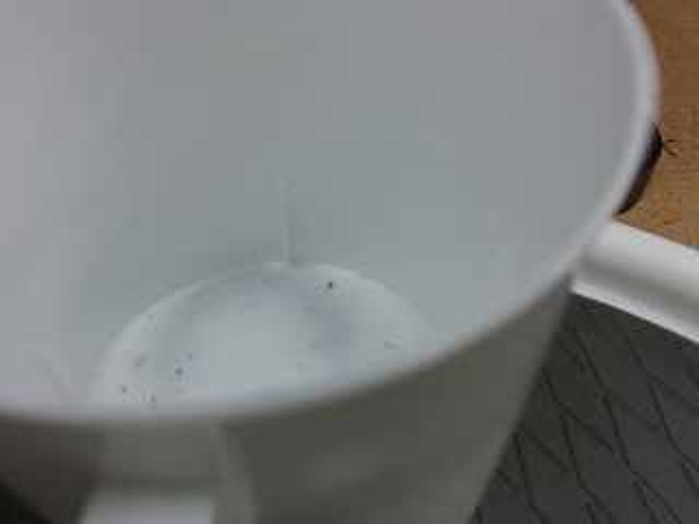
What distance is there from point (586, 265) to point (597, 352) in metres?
0.020

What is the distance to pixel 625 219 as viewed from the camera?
1.389 feet

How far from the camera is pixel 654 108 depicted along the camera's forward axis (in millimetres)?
512

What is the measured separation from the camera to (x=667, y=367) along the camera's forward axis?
0.133m

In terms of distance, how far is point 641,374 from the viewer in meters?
0.132

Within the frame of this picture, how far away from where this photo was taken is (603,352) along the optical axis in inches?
5.34

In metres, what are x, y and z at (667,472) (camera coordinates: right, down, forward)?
(0.054, 0.037, 0.119)

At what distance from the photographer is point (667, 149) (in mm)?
475

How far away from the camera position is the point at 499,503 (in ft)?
0.380

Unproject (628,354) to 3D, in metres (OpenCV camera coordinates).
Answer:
(0.054, 0.019, 0.135)

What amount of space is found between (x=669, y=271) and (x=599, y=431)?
38 mm

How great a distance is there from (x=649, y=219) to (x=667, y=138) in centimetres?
9.4

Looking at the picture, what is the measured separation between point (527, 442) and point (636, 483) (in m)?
0.019

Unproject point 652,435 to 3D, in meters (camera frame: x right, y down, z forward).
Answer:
(0.054, 0.032, 0.124)

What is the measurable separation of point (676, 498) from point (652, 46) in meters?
0.547

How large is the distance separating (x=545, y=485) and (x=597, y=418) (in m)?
0.018

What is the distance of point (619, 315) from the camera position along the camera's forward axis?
5.56 inches

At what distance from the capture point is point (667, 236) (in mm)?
414
